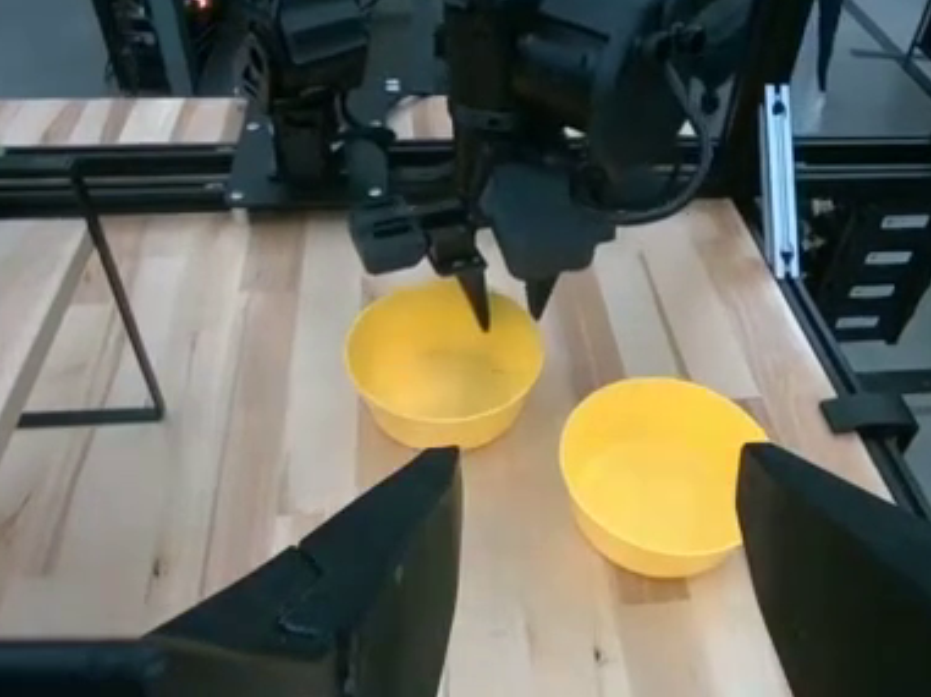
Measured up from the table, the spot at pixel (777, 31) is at 15 cm.
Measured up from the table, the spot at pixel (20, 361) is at 15 cm.
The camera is 38 cm above the table.
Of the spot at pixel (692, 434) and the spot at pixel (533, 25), the spot at pixel (533, 25) is higher.
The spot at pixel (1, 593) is 0 cm above the table.
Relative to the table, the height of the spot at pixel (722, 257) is 0 cm.
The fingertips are 29 cm off the table.
